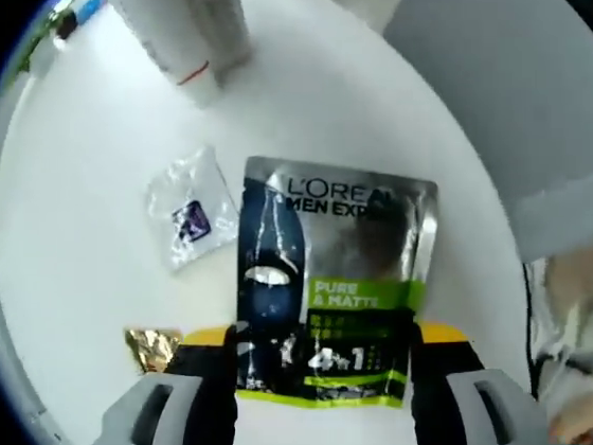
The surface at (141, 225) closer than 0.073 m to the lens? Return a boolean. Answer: False
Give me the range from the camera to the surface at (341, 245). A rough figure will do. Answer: 0.11 m
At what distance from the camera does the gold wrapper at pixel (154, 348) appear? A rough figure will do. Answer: 0.12 m
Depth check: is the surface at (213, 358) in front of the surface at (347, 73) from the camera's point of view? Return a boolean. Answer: True
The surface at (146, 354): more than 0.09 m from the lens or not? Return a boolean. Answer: True
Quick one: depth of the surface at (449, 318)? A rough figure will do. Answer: 0.12 m
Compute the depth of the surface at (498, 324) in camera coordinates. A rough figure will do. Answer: 0.12 m
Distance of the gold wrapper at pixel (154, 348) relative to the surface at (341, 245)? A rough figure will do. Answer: 0.15 m
